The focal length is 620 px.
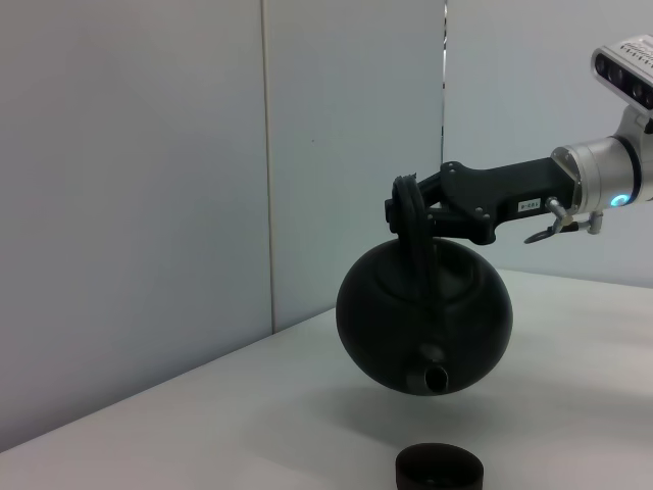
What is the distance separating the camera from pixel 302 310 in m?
0.734

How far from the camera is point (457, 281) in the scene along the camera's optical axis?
1.367 feet

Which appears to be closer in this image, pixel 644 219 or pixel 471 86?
pixel 644 219

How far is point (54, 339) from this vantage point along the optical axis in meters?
0.487

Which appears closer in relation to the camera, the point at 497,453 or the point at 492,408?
the point at 497,453

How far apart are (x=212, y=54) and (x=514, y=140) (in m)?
0.511

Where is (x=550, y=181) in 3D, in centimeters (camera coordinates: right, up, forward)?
(16.9, 4.8, 45.7)

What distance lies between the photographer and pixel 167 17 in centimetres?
53.5

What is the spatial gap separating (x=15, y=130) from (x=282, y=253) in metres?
0.314

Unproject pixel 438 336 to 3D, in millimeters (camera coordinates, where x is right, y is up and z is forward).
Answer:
(76, -57, 401)

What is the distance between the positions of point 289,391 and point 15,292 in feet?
0.760

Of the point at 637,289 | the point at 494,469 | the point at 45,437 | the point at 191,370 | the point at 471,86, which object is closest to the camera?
the point at 494,469

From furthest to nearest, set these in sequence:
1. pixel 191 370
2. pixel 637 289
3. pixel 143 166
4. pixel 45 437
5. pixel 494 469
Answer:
pixel 637 289 → pixel 191 370 → pixel 143 166 → pixel 45 437 → pixel 494 469

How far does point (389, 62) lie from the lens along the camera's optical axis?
822mm

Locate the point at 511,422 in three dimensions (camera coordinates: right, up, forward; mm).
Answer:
(147, -134, 478)

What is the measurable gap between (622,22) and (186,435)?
0.733 m

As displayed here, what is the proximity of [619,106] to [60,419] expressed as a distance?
2.479 ft

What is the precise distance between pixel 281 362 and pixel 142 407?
0.464ft

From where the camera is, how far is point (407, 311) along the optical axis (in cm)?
40.9

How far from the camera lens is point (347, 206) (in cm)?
78.3

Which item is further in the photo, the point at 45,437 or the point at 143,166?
the point at 143,166

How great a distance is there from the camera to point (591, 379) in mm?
551

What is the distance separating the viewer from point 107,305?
52.1 centimetres
